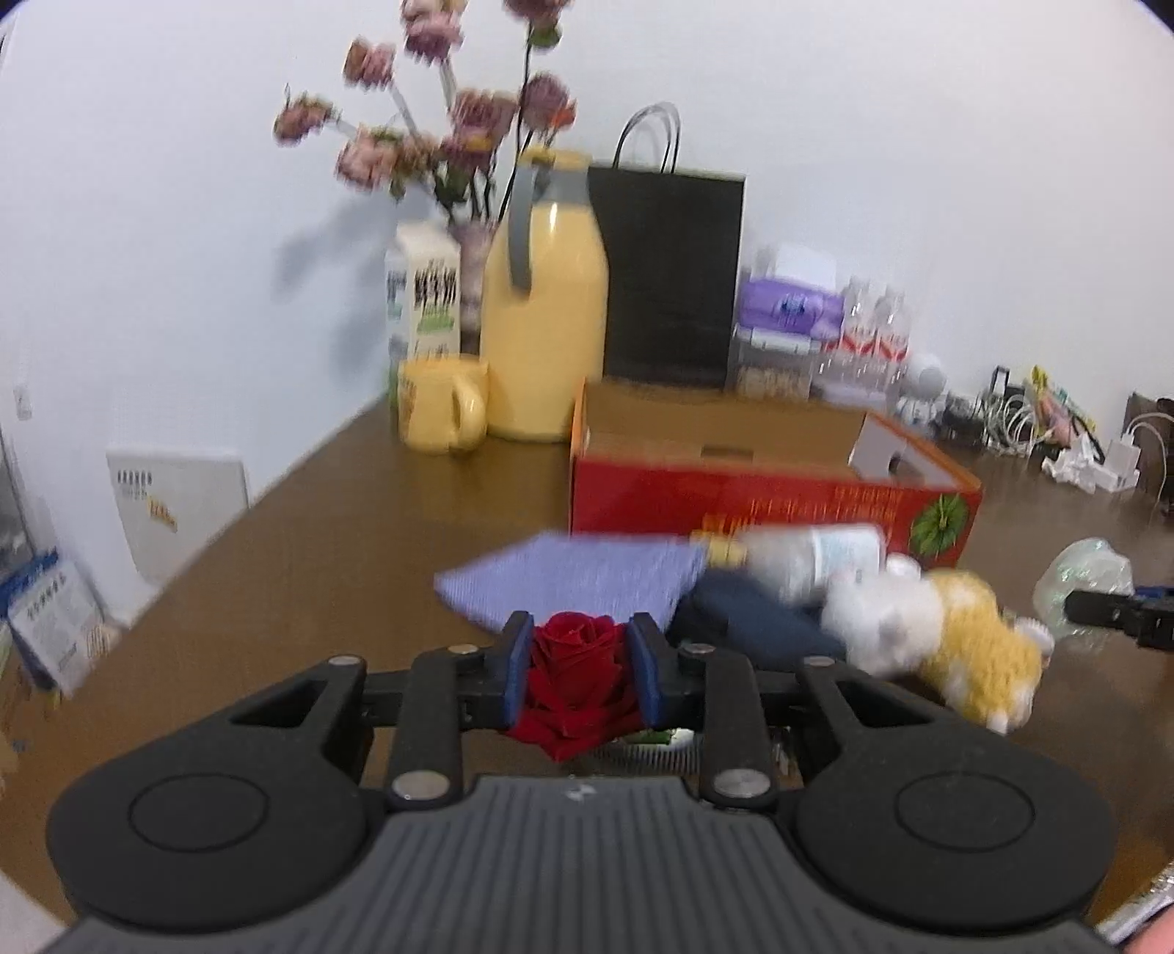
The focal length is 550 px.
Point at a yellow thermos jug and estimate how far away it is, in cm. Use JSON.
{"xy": [544, 299], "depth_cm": 53.1}
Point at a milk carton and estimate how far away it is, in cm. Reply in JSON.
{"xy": [422, 256], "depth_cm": 58.3}
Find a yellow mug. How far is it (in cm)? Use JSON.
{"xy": [442, 395], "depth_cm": 51.8}
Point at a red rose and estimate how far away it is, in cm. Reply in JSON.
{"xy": [580, 693], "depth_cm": 13.3}
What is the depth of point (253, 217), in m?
0.715
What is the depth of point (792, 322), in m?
0.643
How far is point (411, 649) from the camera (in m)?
0.274
